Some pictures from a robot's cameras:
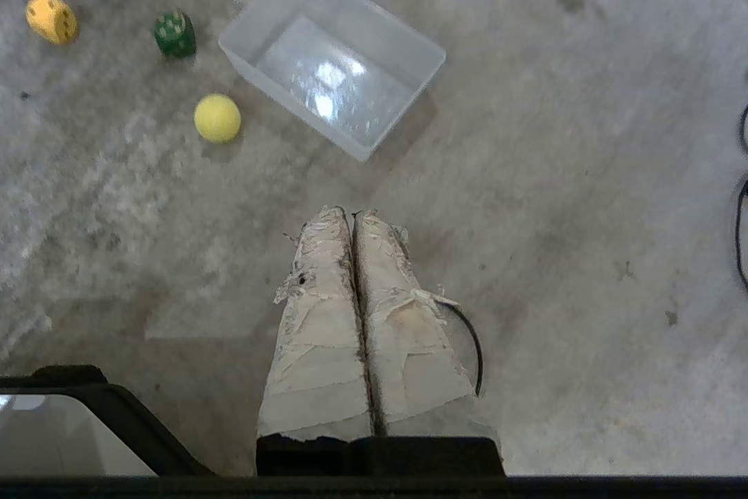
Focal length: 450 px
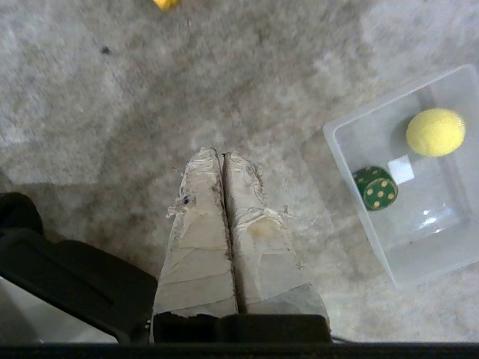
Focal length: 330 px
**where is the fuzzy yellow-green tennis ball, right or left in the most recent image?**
Right

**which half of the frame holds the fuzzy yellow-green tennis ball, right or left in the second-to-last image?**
Left

